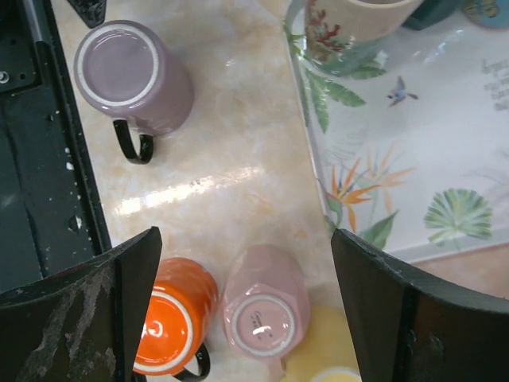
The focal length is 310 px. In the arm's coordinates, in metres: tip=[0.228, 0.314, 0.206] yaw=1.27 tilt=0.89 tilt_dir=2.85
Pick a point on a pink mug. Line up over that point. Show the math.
Pink mug: pixel (266, 309)
Where the gripper would land: (250, 215)
Error right in the picture ~ 0.013 m
Error up in the picture ~ -0.065 m
Picture right, in the arm's axes = (cos(yaw), sin(yaw)) = (cos(1.27), sin(1.27)) = (0.296, 0.955)
Picture up, in the arm's axes = (-sin(yaw), cos(yaw)) = (-0.955, 0.296)
Move = error right * picture right + error up * picture up = 0.013 * (0.296, 0.955) + (-0.065) * (-0.955, 0.296) = (0.066, -0.007) m
Goal = tip + move = (0.228, 0.314) + (0.066, -0.007) = (0.294, 0.307) m
Length of the move = sqrt(0.066**2 + (-0.007)**2) = 0.066 m
Lined up already (within 0.02 m)? 0.066 >= 0.02, so no
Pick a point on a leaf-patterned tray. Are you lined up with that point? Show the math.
Leaf-patterned tray: pixel (409, 131)
Where the gripper would land: (250, 215)
Error right in the picture ~ 0.169 m
Error up in the picture ~ 0.091 m
Picture right, in the arm's axes = (cos(yaw), sin(yaw)) = (cos(1.27), sin(1.27)) = (0.296, 0.955)
Picture up, in the arm's axes = (-sin(yaw), cos(yaw)) = (-0.955, 0.296)
Move = error right * picture right + error up * picture up = 0.169 * (0.296, 0.955) + 0.091 * (-0.955, 0.296) = (-0.037, 0.188) m
Goal = tip + move = (0.228, 0.314) + (-0.037, 0.188) = (0.191, 0.502) m
Length of the move = sqrt((-0.037)**2 + 0.188**2) = 0.192 m
Lined up (within 0.02 m)? 0.192 >= 0.02, so no
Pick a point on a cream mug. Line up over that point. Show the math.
Cream mug: pixel (345, 29)
Where the gripper would land: (250, 215)
Error right in the picture ~ 0.071 m
Error up in the picture ~ 0.145 m
Picture right, in the arm's axes = (cos(yaw), sin(yaw)) = (cos(1.27), sin(1.27)) = (0.296, 0.955)
Picture up, in the arm's axes = (-sin(yaw), cos(yaw)) = (-0.955, 0.296)
Move = error right * picture right + error up * picture up = 0.071 * (0.296, 0.955) + 0.145 * (-0.955, 0.296) = (-0.117, 0.111) m
Goal = tip + move = (0.228, 0.314) + (-0.117, 0.111) = (0.111, 0.425) m
Length of the move = sqrt((-0.117)**2 + 0.111**2) = 0.161 m
Lined up already (within 0.02 m)? 0.161 >= 0.02, so no
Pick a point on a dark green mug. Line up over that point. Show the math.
Dark green mug: pixel (433, 11)
Where the gripper would land: (250, 215)
Error right in the picture ~ 0.171 m
Error up in the picture ~ 0.194 m
Picture right, in the arm's axes = (cos(yaw), sin(yaw)) = (cos(1.27), sin(1.27)) = (0.296, 0.955)
Picture up, in the arm's axes = (-sin(yaw), cos(yaw)) = (-0.955, 0.296)
Move = error right * picture right + error up * picture up = 0.171 * (0.296, 0.955) + 0.194 * (-0.955, 0.296) = (-0.135, 0.221) m
Goal = tip + move = (0.228, 0.314) + (-0.135, 0.221) = (0.093, 0.535) m
Length of the move = sqrt((-0.135)**2 + 0.221**2) = 0.259 m
Lined up already (within 0.02 m)? 0.259 >= 0.02, so no
